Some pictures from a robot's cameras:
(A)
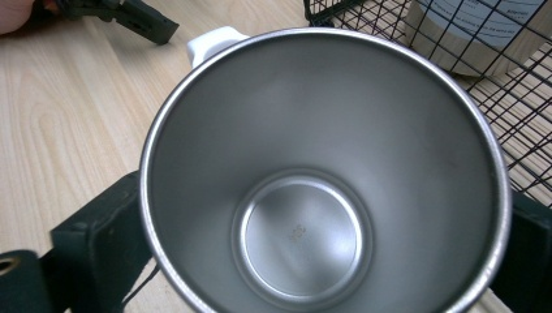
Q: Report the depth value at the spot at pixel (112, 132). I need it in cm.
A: 19.8
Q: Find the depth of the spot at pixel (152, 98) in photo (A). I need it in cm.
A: 21.0
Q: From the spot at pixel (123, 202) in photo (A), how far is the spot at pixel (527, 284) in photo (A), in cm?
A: 9.1
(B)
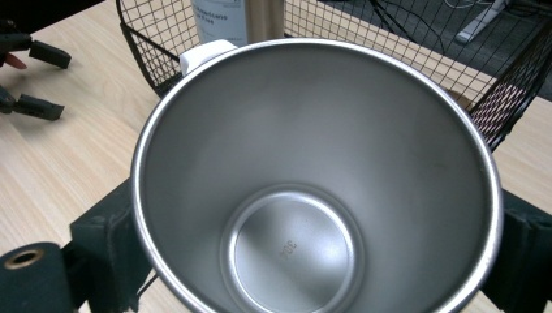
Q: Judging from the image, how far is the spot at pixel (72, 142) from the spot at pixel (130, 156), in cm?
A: 7.6
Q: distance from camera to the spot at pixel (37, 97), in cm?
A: 36.1
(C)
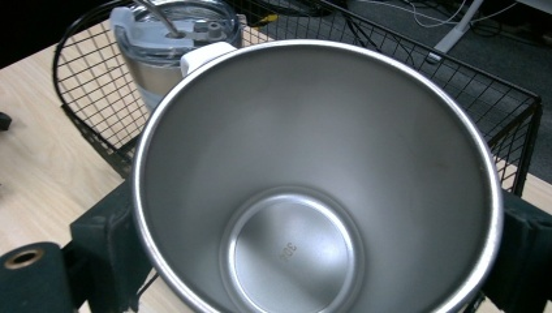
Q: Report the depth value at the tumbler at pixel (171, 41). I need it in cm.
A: 19.8
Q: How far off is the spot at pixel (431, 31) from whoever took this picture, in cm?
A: 168.0
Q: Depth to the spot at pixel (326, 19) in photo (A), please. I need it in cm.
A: 23.3
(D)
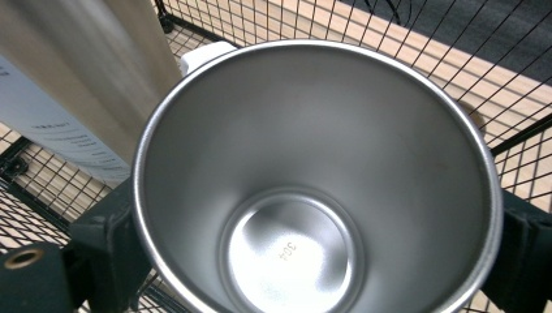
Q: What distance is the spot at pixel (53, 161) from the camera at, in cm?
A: 22.4
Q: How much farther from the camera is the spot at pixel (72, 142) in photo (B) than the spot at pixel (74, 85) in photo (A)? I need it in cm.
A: 10.2
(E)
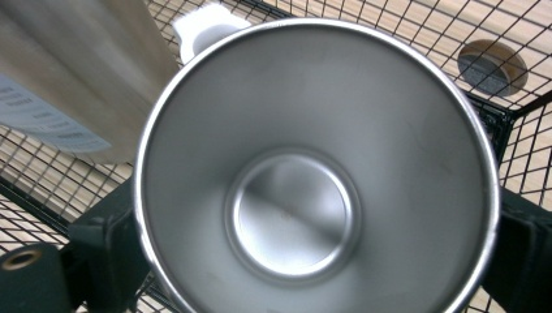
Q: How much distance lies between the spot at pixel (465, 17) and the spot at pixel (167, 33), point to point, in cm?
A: 23.8
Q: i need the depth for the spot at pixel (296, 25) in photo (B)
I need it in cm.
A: 45.5
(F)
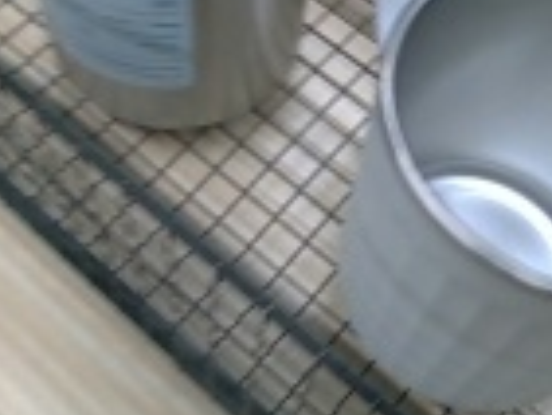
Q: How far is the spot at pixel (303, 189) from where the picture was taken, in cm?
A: 28.4
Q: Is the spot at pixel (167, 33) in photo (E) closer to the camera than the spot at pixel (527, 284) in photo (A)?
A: No.
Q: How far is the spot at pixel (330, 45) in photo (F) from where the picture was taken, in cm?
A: 31.4
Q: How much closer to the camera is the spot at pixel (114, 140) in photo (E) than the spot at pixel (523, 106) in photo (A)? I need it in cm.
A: 4.6
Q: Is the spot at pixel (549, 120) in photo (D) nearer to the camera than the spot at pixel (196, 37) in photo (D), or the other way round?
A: spot at pixel (549, 120) in photo (D)
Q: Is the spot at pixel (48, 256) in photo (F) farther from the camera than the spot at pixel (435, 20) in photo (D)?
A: No.
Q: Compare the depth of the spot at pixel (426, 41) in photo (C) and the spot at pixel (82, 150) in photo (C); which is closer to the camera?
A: spot at pixel (82, 150) in photo (C)
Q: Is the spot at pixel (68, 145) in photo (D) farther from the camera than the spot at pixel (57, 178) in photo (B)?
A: No.
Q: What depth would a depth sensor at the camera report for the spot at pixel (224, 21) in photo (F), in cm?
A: 23.4
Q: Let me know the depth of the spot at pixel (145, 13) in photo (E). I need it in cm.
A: 12.7
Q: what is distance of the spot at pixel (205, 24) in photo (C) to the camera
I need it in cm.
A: 21.0
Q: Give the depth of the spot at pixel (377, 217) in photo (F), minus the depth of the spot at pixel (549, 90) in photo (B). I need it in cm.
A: -111.8
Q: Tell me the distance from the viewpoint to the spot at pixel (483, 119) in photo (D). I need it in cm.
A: 25.8
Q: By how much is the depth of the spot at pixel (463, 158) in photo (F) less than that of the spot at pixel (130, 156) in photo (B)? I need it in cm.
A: 4.3
